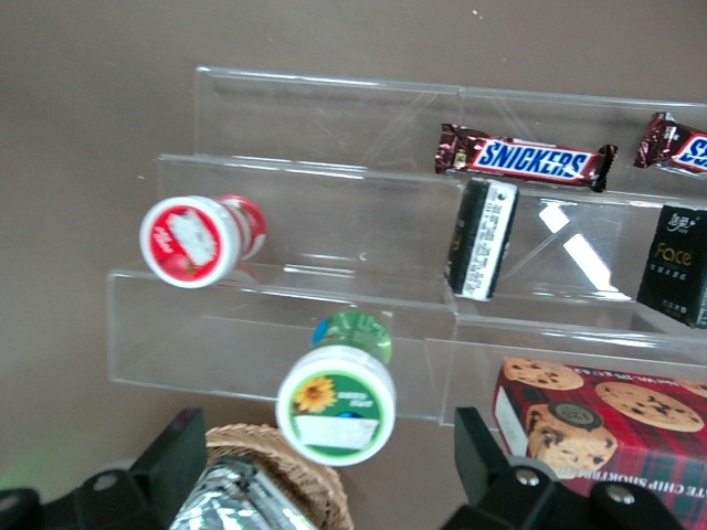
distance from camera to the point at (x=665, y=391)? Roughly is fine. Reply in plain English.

240 mm or so.

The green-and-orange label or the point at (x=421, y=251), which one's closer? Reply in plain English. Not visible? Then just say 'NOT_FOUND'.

The green-and-orange label is closest.

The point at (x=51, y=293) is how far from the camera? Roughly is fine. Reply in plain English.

Close to 448 mm.

